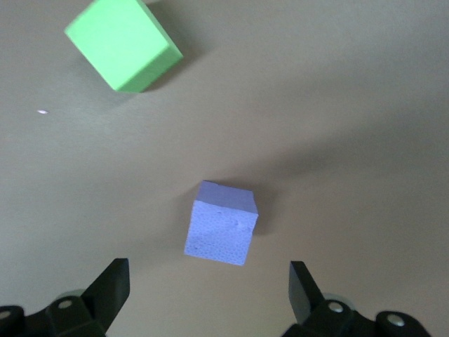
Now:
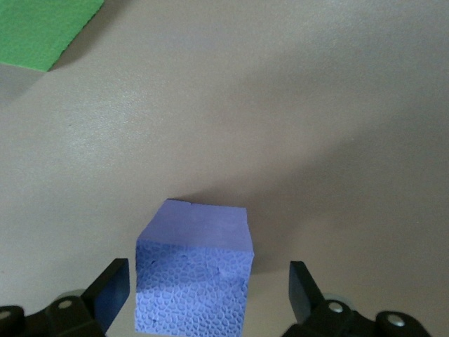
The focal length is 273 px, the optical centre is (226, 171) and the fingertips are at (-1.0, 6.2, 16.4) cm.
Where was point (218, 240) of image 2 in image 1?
[238, 206]
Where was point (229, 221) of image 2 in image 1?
[243, 197]
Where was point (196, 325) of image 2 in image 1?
[220, 253]
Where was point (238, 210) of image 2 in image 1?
[248, 191]
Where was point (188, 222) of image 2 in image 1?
[219, 194]
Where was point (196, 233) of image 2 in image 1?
[225, 201]
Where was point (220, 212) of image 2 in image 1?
[237, 191]
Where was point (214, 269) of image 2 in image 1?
[234, 221]
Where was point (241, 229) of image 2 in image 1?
[250, 202]
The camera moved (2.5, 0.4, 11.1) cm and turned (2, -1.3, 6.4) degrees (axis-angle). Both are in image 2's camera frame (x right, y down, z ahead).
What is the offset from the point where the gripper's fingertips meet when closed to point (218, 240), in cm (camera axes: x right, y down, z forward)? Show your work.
Same point in image 1: (238, 206)
Lens distortion: small
Without the rotation = (238, 206) rotated by (-2, 1.3, -6.4) degrees = (249, 214)
Shift in x = 249 - 218 = 31 px
Pixels from centre = 249 - 226 = 23 px
Depth = (focal length * move right - pixels from centre * move ahead) / shift = (273 * 2.5 - 23 * 11.1) / 31 = (682.5 - 255.3) / 31 = 427.2 / 31 = 13.8 cm
Right of the camera = (x - centre x) * depth / focal length = (218 - 226) * 13.8 / 273 = -0.4 cm
Down from the camera = (y - centre y) * depth / focal length = (240 - 171) * 13.8 / 273 = 3.5 cm
From the fingertips = (right, down, depth) - fingertips = (-0.4, 3.5, 13.8) - (-1.0, 6.2, 16.4) = (0.6, -2.7, -2.6) cm
Is that point where the fingertips would close? no
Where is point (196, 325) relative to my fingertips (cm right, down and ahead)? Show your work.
Same point in image 1: (220, 253)
Lens distortion: small
Without the rotation = (220, 253) rotated by (-2, 1.3, -6.4) degrees = (236, 263)
Shift in y = 263 - 325 = -62 px
Pixels from centre = 263 - 171 = 92 px
Depth = (focal length * move down - pixels from centre * move ahead) / shift = (273 * 0.4 - 92 * 11.1) / (-62) = (109.2 - 1021.2) / (-62) = -912 / (-62) = 14.7 cm
Right of the camera = (x - centre x) * depth / focal length = (196 - 226) * 14.7 / 273 = -1.6 cm
Down from the camera = (y - centre y) * depth / focal length = (325 - 171) * 14.7 / 273 = 8.3 cm
From the fingertips = (right, down, depth) - fingertips = (-1.6, 8.3, 14.7) - (-1.0, 6.2, 16.4) = (-0.6, 2.1, -1.7) cm
Is that point where the fingertips would close? no
